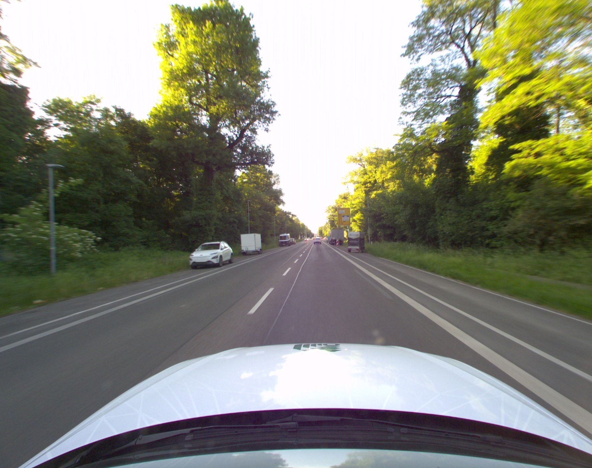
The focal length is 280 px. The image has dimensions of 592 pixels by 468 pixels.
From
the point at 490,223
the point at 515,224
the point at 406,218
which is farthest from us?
the point at 406,218

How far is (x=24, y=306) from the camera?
26.9 ft

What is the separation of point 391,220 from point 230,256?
2725cm

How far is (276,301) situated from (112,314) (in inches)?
144

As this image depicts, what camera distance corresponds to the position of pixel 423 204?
26.8 meters

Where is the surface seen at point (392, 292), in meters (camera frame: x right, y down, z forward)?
(2.66, 1.59, 7.63)

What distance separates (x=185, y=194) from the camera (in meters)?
34.8

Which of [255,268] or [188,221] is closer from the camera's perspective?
[255,268]

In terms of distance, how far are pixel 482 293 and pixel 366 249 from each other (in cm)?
2162

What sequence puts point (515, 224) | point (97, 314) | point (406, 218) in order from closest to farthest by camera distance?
point (97, 314)
point (515, 224)
point (406, 218)

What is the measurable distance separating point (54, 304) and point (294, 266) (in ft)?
31.6

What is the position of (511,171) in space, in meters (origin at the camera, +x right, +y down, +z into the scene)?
(10.57, -3.03, 13.30)

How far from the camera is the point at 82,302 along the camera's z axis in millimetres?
8526

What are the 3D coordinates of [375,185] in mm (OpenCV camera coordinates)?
(15533, -9286, 54249)

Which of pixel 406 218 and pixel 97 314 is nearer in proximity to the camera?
pixel 97 314

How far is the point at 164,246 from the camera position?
30.1 m

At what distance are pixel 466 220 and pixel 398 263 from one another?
8501 mm

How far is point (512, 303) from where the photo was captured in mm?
6204

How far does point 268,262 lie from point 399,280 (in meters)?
10.7

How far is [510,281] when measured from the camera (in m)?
8.05

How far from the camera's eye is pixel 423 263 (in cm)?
1381

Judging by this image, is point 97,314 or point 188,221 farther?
point 188,221

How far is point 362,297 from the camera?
23.2 feet
